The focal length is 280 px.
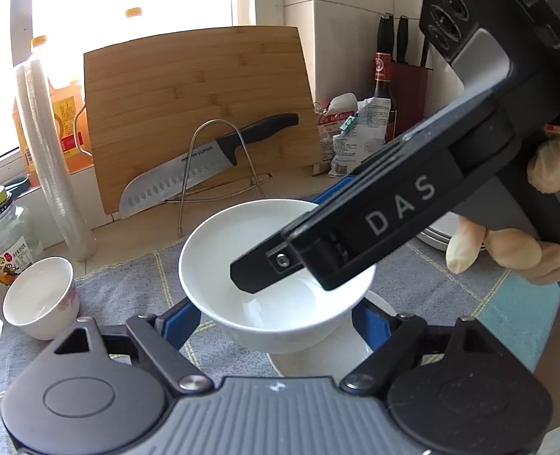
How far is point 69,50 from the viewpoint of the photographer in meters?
0.29

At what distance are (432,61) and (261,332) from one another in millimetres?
675

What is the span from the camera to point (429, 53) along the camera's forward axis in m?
0.49

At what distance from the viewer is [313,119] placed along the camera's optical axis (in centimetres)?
44.4

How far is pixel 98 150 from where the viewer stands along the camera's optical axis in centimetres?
32.4

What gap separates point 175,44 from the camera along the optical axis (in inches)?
13.24

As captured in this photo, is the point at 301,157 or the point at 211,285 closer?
the point at 211,285

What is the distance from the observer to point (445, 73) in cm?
48.4

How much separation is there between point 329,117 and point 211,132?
25.7 centimetres

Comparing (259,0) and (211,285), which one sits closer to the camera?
(211,285)

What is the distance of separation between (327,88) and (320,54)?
0.252 ft

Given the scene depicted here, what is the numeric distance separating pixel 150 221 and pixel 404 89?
55.2 centimetres

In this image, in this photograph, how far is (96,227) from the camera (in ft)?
1.36

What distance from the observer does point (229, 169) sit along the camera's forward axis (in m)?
0.40

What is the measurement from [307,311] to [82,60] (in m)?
0.48

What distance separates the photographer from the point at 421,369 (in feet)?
0.19

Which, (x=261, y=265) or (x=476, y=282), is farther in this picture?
(x=476, y=282)

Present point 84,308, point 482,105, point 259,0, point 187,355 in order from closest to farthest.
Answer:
1. point 482,105
2. point 187,355
3. point 84,308
4. point 259,0

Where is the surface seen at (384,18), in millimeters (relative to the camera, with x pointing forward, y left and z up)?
(423, -209, 418)

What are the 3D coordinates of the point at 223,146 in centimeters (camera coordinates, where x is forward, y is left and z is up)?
(38.4, 8.0, 11.4)

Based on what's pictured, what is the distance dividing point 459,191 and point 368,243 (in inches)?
1.10

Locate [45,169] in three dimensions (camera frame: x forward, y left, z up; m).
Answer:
(0.266, 0.303, 0.077)

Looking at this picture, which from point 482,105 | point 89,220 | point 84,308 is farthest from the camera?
point 89,220
